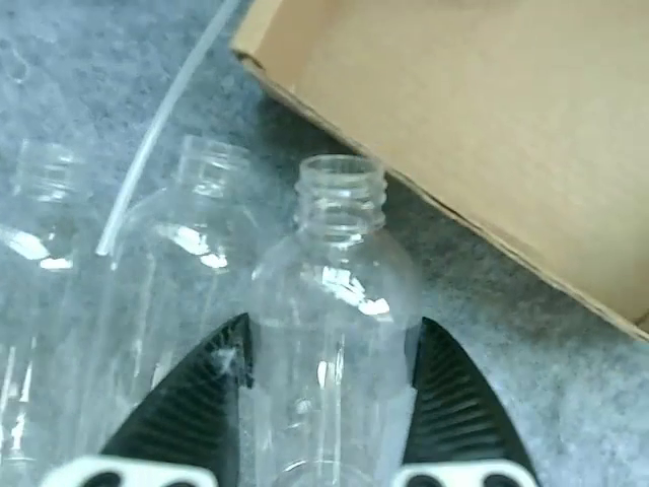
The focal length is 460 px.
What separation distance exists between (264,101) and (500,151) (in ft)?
0.24

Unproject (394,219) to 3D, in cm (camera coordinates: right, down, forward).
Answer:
(1.9, -0.8, 14.4)

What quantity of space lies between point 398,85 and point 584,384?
0.368ft

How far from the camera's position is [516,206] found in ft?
0.46

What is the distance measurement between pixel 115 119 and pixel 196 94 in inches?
1.04

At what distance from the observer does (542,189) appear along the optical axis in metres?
0.14

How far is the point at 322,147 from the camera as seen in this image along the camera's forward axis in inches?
5.55

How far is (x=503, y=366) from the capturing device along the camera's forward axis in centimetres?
14.9

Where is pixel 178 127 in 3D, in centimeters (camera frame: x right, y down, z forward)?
(-4.8, -3.6, 14.2)

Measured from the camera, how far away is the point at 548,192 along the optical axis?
139mm

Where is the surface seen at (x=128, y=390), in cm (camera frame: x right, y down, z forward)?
(-6.3, 4.4, 14.0)

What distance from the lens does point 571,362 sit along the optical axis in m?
0.15

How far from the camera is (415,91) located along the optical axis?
13.6 centimetres

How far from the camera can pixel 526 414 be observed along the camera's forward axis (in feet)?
0.49

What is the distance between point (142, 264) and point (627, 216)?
0.497ft

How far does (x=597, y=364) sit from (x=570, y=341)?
12mm

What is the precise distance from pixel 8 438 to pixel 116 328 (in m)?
0.05

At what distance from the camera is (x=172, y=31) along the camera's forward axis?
13.8 centimetres
